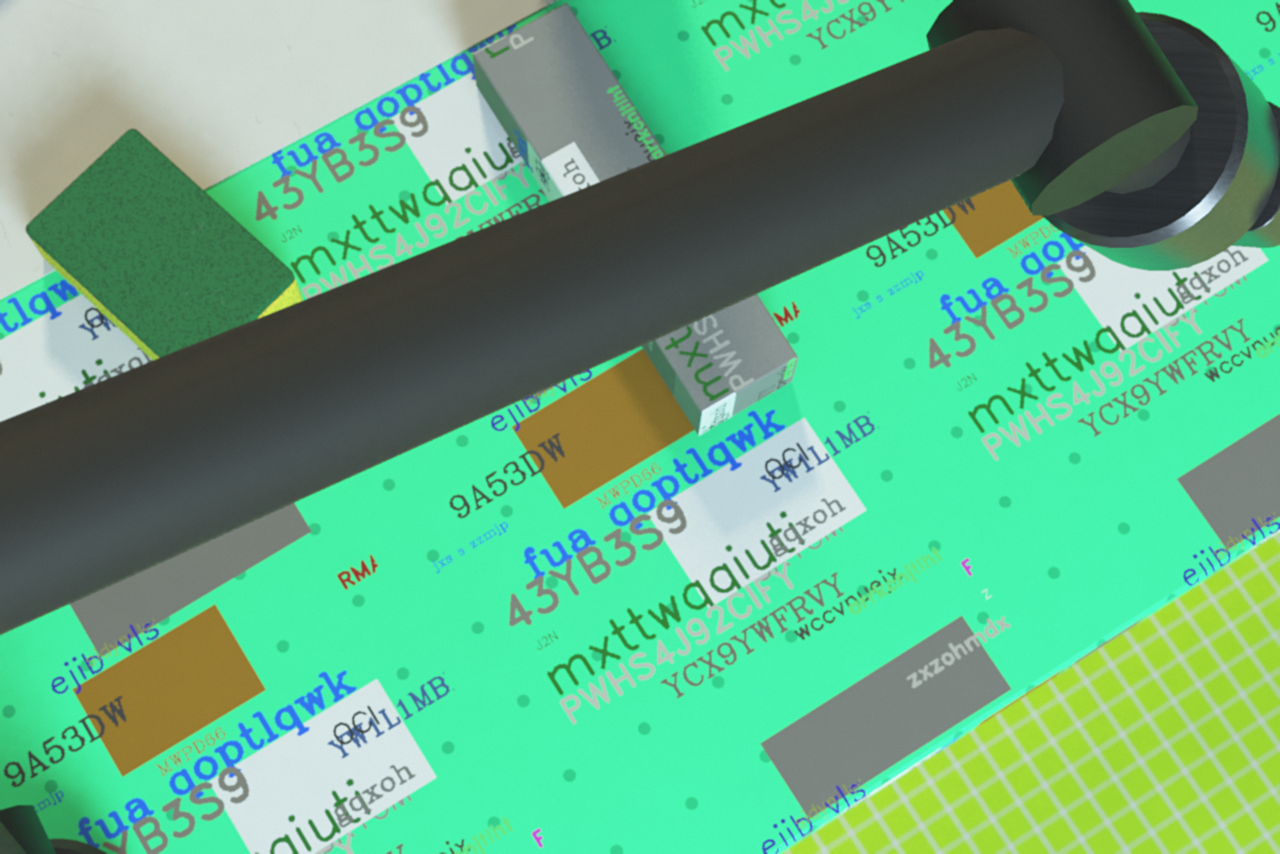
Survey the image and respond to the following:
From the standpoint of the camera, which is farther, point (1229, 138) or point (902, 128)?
point (1229, 138)

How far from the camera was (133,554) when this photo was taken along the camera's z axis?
49.7cm

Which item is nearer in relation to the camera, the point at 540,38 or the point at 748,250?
the point at 748,250

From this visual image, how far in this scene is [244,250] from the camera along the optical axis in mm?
1004

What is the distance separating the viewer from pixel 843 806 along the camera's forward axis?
98.0 cm

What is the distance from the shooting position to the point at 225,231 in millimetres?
1006

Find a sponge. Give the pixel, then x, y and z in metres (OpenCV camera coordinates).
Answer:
[158, 251], at (-0.205, -0.075, 1.003)

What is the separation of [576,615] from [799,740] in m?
0.107

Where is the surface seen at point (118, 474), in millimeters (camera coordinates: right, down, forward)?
(-108, 10, 490)

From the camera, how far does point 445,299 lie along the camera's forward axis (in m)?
0.536

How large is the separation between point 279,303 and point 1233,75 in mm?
448

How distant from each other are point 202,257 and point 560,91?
0.557ft

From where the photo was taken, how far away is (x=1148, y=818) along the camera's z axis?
5.615 feet

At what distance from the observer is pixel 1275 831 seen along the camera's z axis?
1711mm

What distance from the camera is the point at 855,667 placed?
996 millimetres

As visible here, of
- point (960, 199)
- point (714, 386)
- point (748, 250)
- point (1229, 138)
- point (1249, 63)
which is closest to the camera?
point (748, 250)

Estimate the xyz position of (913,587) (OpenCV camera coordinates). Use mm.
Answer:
(117, 68, 1005)

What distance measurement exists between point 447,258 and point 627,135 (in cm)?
48.4
